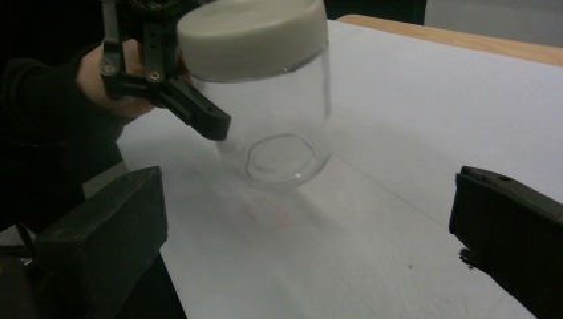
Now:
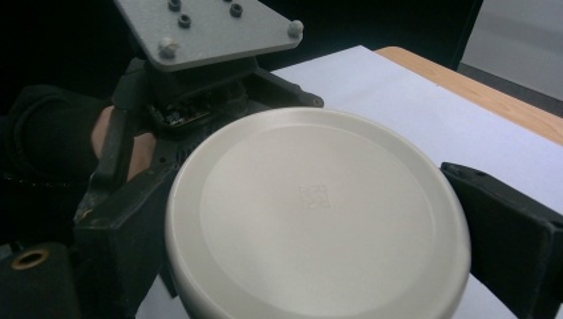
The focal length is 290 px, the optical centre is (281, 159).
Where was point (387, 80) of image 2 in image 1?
[344, 37]
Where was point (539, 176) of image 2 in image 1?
[479, 78]
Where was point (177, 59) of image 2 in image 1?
out of view
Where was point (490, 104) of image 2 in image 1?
[437, 39]
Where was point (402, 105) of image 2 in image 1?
[360, 52]
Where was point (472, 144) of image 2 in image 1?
[422, 67]
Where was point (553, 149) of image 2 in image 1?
[489, 58]
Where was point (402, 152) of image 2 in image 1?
out of view
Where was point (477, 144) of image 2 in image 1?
[426, 66]
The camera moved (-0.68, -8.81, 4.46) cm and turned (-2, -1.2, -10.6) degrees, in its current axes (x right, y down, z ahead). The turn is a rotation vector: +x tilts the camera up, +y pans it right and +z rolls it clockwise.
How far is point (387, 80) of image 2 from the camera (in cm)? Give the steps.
In image 1: (344, 37)
Lens distortion: small
Corrected for the turn = (344, 37) rotated by (2, 1.2, 10.6) degrees = (374, 39)
Parallax in y = 39 - 80 = -41 px
Pixels from centre = 39 - 159 = -120 px
Depth = (focal length * move down - pixels from centre * move ahead) / parallax = (290 * (-8.81) - (-120) * 4.46) / (-41) = (-2554.9 - (-535.2)) / (-41) = -2019.7 / (-41) = 49.3 cm
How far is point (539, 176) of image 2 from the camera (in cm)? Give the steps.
In image 1: (479, 78)
Lens distortion: small
Corrected for the turn = (479, 78) rotated by (2, 1.2, 10.6) degrees = (503, 105)
Parallax in y = 105 - 176 = -71 px
Pixels from centre = 105 - 159 = -54 px
Depth = (focal length * move down - pixels from centre * move ahead) / parallax = (290 * (-8.81) - (-54) * 4.46) / (-71) = (-2554.9 - (-240.84)) / (-71) = -2314.06 / (-71) = 32.6 cm
